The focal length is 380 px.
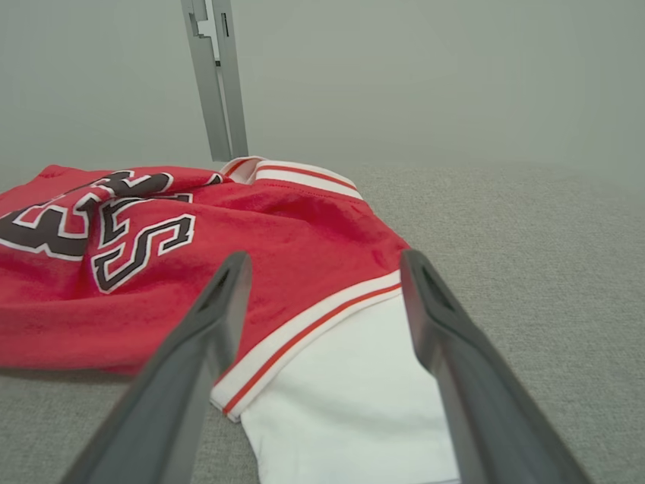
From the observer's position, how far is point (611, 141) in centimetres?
72.6

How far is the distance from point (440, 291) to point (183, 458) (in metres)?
0.065

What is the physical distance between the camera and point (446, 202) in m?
0.358

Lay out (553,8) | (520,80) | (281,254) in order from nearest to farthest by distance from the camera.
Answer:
(281,254), (553,8), (520,80)

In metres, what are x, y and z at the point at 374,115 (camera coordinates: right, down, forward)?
(0.097, -0.236, 0.698)

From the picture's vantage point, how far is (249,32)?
0.614 meters

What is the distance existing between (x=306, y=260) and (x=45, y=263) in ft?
0.486

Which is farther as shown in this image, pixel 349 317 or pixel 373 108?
pixel 373 108

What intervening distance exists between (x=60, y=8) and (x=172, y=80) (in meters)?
0.209

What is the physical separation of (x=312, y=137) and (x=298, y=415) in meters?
0.615

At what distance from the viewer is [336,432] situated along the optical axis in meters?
0.176

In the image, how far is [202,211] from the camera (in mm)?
220

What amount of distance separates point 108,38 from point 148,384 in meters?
0.750

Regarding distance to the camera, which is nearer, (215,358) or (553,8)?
(215,358)

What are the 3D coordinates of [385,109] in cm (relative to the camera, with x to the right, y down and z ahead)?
(11.7, -24.5, 69.1)

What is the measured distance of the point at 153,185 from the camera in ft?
0.762

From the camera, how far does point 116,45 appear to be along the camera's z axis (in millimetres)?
624

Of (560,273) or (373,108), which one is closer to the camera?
(560,273)

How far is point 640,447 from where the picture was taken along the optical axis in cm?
18.1

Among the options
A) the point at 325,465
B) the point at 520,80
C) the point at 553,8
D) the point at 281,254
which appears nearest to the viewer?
the point at 325,465

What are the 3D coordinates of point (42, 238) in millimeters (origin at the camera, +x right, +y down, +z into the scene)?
(-155, -2, 200)

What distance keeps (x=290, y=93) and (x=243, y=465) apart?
628 millimetres

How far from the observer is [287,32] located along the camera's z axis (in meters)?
0.614
